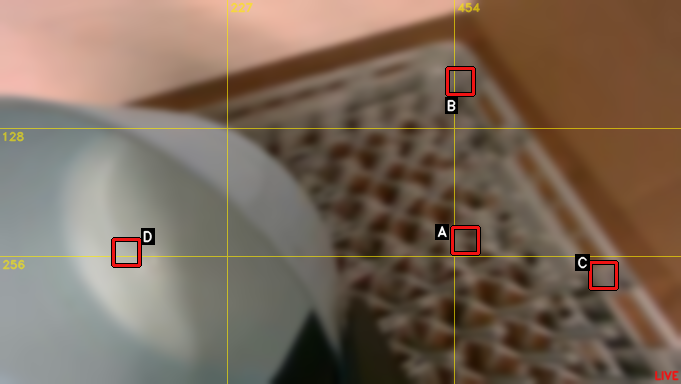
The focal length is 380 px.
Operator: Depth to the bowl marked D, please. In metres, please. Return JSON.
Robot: {"result_m": 0.128}
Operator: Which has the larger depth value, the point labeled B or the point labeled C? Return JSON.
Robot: {"result": "point labeled B"}
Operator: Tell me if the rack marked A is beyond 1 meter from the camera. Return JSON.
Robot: {"result": false}
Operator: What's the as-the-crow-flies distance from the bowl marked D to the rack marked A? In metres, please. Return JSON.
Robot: {"result_m": 0.419}
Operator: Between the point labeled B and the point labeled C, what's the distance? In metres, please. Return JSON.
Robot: {"result_m": 0.288}
